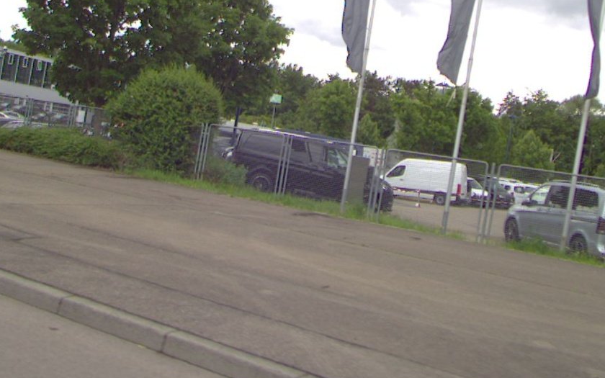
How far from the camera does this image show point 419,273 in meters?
8.99

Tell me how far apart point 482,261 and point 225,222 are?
4124 mm

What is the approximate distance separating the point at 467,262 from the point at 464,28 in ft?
19.9

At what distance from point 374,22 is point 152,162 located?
6.86 m

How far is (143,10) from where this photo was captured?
2084 centimetres

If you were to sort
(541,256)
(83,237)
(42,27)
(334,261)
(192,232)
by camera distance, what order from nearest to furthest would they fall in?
(83,237), (334,261), (192,232), (541,256), (42,27)

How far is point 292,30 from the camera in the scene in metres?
29.2

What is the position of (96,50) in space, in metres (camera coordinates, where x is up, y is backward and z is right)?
(4.27, -22.35, -6.62)

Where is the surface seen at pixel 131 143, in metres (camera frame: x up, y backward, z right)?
(1.22, -19.53, -4.76)

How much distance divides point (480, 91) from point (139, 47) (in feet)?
143

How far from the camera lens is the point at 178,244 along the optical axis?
324 inches

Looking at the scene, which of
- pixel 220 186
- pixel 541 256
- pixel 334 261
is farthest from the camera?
pixel 220 186

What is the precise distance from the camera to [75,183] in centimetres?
1409

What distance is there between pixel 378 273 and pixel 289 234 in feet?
9.44

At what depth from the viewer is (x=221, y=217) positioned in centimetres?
1213

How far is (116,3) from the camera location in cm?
2111

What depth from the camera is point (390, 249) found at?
11302mm

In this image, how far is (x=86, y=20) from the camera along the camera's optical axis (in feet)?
72.6

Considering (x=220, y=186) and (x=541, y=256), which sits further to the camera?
(x=220, y=186)

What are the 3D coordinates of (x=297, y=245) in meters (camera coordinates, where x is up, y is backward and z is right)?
(-0.74, -9.95, -0.09)

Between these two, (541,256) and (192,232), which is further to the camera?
(541,256)

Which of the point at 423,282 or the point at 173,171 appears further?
the point at 173,171

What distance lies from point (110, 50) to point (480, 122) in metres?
42.4
